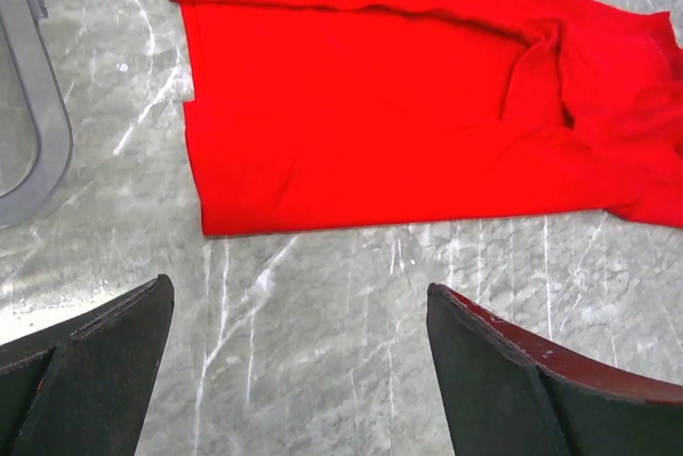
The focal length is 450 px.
The cloth at (x=371, y=93) lies ahead of the gripper tips, along the gripper axis, by 25.2 centimetres.
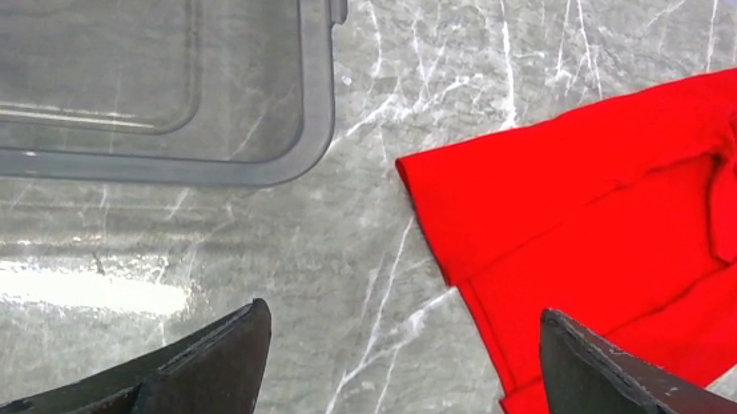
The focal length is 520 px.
The cloth at (x=672, y=213) lies ahead of the gripper tips, along the gripper axis, by 27.4 centimetres.
